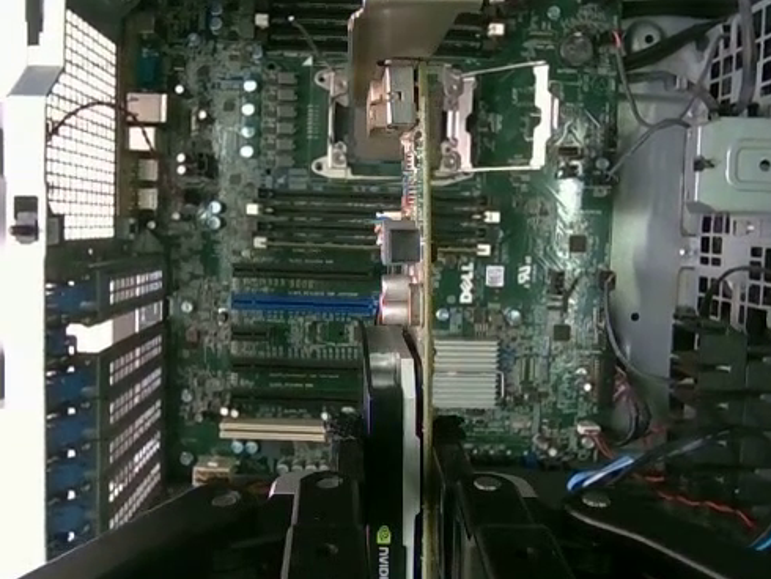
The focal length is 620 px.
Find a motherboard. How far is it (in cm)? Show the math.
Pixel: (266, 183)
Endpoints: (156, 229), (609, 229)
Size in pixels = 609 - 156 = 453 px
Physical size ~ 29.1 cm
Distance from the camera = focal length * physical size / size in pixels = 620 * 29.1 / 453 = 39.8 cm
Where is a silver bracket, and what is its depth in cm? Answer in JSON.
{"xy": [752, 165], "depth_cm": 31.8}
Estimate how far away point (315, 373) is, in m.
0.401
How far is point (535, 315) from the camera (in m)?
0.401
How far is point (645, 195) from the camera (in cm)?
41.1
